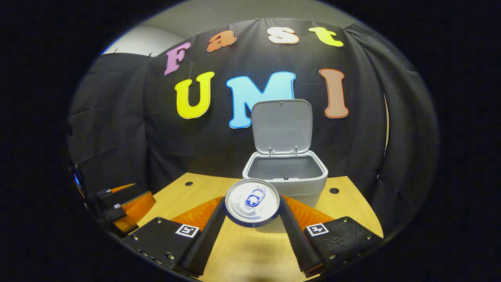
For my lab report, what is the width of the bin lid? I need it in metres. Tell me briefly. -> Around 0.192 m, I'd say.
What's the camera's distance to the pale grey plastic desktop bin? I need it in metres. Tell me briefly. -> Estimated at 0.424 m.
